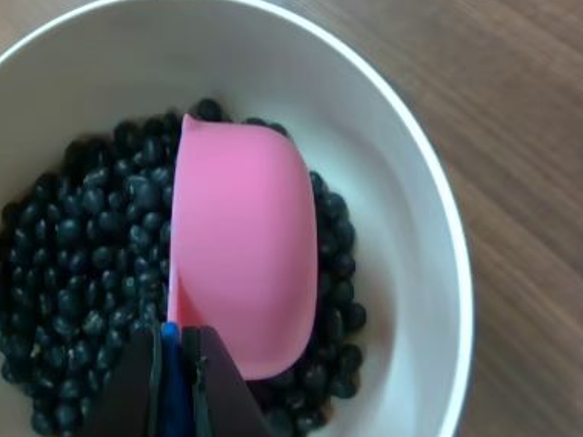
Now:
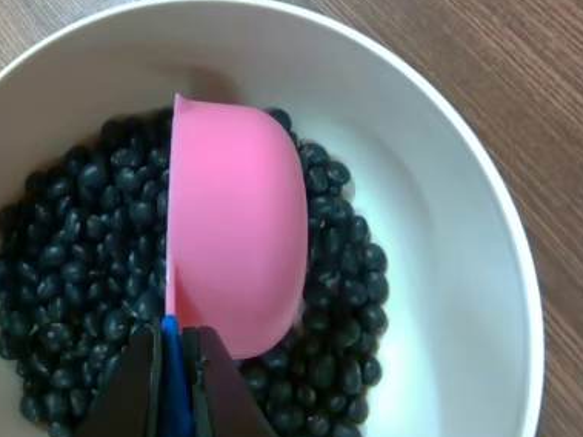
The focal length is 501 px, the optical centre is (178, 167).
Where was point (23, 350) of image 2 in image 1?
[28, 370]
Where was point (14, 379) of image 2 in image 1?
[23, 400]
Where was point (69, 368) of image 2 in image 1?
[75, 378]
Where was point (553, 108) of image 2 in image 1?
[553, 72]
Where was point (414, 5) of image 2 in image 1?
out of view
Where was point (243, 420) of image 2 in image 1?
on the gripper
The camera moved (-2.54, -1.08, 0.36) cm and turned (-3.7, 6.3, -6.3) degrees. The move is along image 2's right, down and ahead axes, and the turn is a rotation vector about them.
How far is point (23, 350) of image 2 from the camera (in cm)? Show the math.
Match in image 1: (28, 370)
Lens distortion: small
Corrected for the turn = (28, 370) rotated by (3.7, -6.3, 6.3) degrees = (-50, 320)
Shift in x = -50 - 23 = -73 px
Pixels from centre = -50 - 178 = -228 px
Depth = (focal length * move right - pixels from centre * move ahead) / shift = (501 * (-2.54) - (-228) * 0.36) / (-73) = (-1272.54 - (-82.08)) / (-73) = -1190.46 / (-73) = 16.3 cm
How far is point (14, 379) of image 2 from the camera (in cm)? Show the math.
Match in image 1: (23, 400)
Lens distortion: small
Corrected for the turn = (23, 400) rotated by (3.7, -6.3, 6.3) degrees = (-58, 349)
Shift in x = -58 - 14 = -72 px
Pixels from centre = -58 - 178 = -236 px
Depth = (focal length * move right - pixels from centre * move ahead) / shift = (501 * (-2.54) - (-236) * 0.36) / (-72) = (-1272.54 - (-84.96)) / (-72) = -1187.58 / (-72) = 16.5 cm
